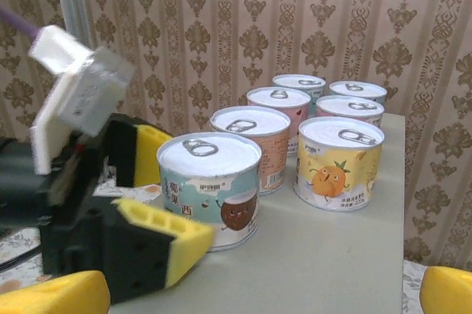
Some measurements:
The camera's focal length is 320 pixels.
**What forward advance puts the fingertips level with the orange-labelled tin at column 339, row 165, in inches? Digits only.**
6.4

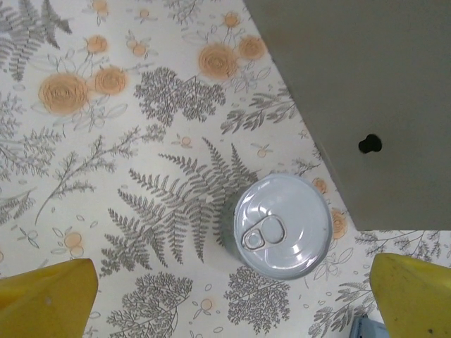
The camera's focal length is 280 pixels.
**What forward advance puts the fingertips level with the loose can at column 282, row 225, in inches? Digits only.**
3.4

